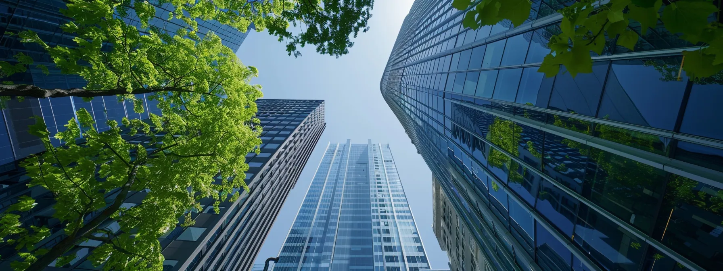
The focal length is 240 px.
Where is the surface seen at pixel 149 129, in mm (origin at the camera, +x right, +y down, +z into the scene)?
(-10412, -287, 11984)

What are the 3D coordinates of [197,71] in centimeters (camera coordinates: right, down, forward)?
(-739, -287, 1105)

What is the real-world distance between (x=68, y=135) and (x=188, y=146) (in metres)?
3.54

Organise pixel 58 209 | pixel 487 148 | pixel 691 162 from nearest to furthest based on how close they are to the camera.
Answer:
pixel 691 162 < pixel 58 209 < pixel 487 148

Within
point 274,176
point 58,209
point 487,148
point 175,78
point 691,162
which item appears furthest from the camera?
point 274,176

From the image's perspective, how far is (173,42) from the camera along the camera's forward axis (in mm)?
11391

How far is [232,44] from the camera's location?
41.4 m

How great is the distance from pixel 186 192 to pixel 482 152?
14.6 metres

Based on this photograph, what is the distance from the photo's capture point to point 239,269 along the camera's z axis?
29.6 metres

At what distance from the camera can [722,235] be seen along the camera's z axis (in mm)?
4551

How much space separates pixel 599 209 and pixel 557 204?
4.88ft

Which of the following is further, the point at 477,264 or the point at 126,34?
the point at 477,264

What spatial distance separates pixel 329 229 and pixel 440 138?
58.3m

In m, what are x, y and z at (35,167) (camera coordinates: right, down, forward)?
(-10.39, 1.04, 7.80)

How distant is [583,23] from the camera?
2602 millimetres

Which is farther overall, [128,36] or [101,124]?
[101,124]

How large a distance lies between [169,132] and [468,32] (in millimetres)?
18723

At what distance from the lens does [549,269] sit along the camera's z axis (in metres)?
8.95

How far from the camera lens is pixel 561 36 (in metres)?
2.71

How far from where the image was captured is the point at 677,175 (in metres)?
5.13

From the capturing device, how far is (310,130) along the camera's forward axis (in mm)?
58719

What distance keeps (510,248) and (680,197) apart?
8235mm

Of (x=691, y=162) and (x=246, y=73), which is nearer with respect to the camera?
(x=691, y=162)
